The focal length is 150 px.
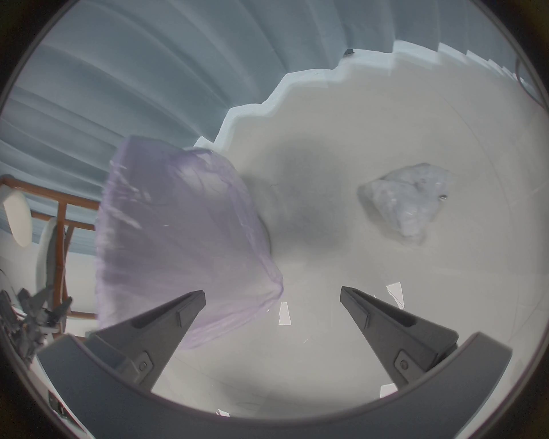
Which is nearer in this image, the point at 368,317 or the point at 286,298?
the point at 368,317

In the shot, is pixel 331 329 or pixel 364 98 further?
pixel 364 98

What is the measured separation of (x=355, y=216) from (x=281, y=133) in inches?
9.39

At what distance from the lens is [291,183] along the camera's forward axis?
0.911 ft

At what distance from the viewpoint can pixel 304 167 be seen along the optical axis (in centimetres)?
27.1

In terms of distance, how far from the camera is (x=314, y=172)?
0.259 meters

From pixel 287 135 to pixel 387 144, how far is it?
202 mm

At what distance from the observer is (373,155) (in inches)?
8.18

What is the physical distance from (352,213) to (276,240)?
13.9cm

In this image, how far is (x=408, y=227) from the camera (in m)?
0.126

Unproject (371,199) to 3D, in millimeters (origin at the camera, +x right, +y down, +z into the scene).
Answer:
(134, -26, 179)

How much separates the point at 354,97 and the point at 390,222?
28.3 cm

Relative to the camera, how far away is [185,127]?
0.410 m

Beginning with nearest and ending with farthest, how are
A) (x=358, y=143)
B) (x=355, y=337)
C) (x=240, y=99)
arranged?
1. (x=355, y=337)
2. (x=358, y=143)
3. (x=240, y=99)

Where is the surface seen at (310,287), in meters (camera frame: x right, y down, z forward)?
(0.059, 0.110, 0.220)

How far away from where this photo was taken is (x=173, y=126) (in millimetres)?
378

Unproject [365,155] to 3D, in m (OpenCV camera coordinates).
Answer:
(0.157, -0.108, 0.215)

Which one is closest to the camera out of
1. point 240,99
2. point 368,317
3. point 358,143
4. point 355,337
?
point 368,317

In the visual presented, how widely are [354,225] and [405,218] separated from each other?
8.3 centimetres

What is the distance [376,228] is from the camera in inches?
7.39

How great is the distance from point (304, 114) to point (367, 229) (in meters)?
0.277

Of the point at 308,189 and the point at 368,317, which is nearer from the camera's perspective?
the point at 368,317

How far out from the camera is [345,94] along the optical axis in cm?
24.9
